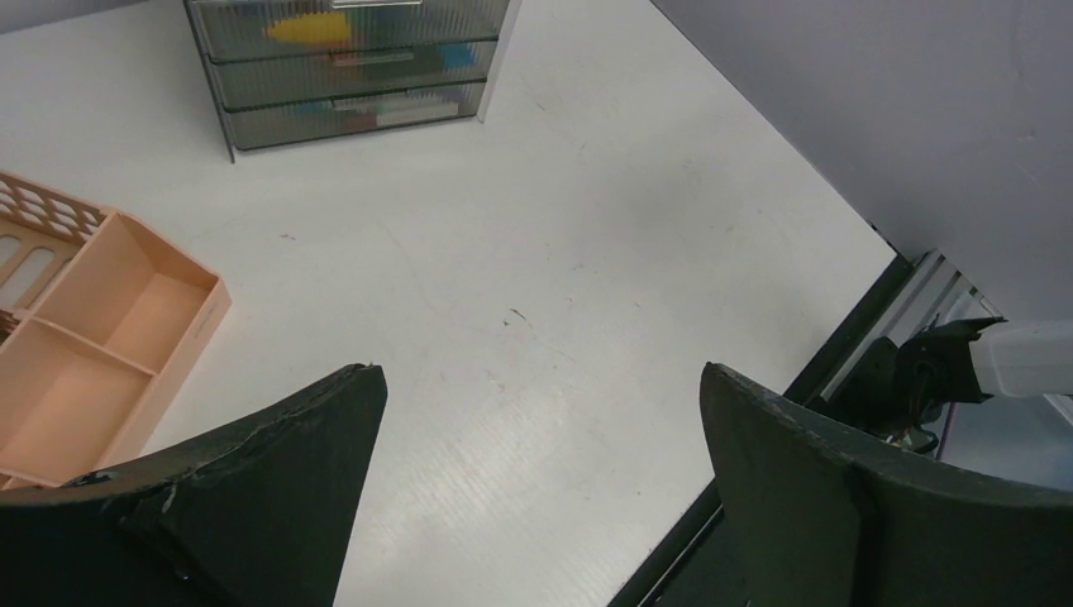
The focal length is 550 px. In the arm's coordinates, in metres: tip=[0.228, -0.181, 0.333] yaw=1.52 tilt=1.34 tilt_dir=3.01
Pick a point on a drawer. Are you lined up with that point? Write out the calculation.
Drawer: at (262, 28)
Where the gripper would land if lowered vertically: (398, 500)
Offset right in the image: about -0.151 m
Offset up in the image: about 0.304 m
Image right, in the arm's axes = (cos(yaw), sin(yaw)) = (cos(1.52), sin(1.52)) = (0.051, 0.999)
Image up, in the arm's axes = (-sin(yaw), cos(yaw)) = (-0.999, 0.051)
Move = offset right * image right + offset up * image up = -0.151 * (0.051, 0.999) + 0.304 * (-0.999, 0.051) = (-0.311, -0.135) m
Goal = tip + move = (0.228, -0.181) + (-0.311, -0.135) = (-0.083, -0.316) m
Distance to move = sqrt((-0.311)^2 + (-0.135)^2) = 0.339 m
Lined up (within 0.02 m)? 0.339 >= 0.02, so no
